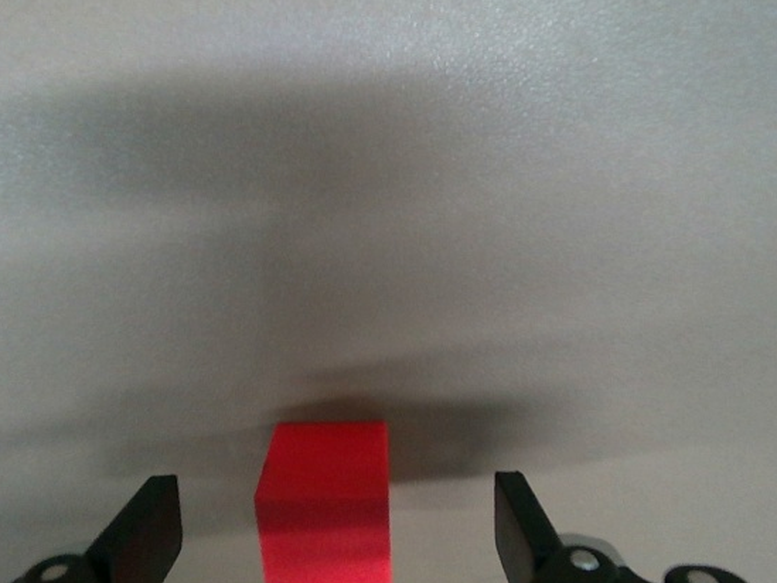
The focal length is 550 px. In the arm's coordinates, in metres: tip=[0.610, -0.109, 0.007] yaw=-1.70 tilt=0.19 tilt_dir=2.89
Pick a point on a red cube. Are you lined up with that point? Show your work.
Red cube: pixel (321, 498)
Where the gripper would land: (338, 484)
Offset right in the picture ≈ -0.003 m
Offset up in the picture ≈ 0.010 m (measured parallel to the ground, though from here the point appears below the landing spot)
Picture right, in the arm's axes = (cos(yaw), sin(yaw)) = (cos(-1.70), sin(-1.70)) = (-0.129, -0.992)
Picture up, in the arm's axes = (-sin(yaw), cos(yaw)) = (0.992, -0.129)
Move = offset right · picture right + offset up · picture up = -0.003 · (-0.129, -0.992) + 0.010 · (0.992, -0.129) = (0.010, 0.002) m
Target = tip + move = (0.610, -0.109) + (0.010, 0.002) = (0.620, -0.107) m
Length of the move = √(0.010² + 0.002²) = 0.010 m
Lined up (within 0.02 m)? 0.010 < 0.02, so yes
